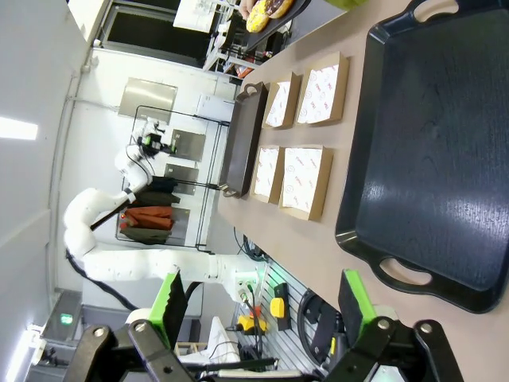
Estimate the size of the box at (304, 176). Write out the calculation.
Physical span ≈ 15.4 cm
Edges: (298, 218), (310, 144)
Span in the image = √((310 − 298)² + (218 − 144)²) = 75 px
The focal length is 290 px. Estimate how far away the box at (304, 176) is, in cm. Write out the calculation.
Depth = focal length × physical span ÷ span in the image = 290 × 15.4 ÷ 75 = 59.5 cm
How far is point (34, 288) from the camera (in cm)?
266.0
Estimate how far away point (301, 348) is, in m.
0.742
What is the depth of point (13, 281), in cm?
208.4
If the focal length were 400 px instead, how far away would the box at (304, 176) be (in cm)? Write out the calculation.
Depth = focal length × physical span ÷ span in the image = 400 × 15.4 ÷ 75 = 82.1 cm
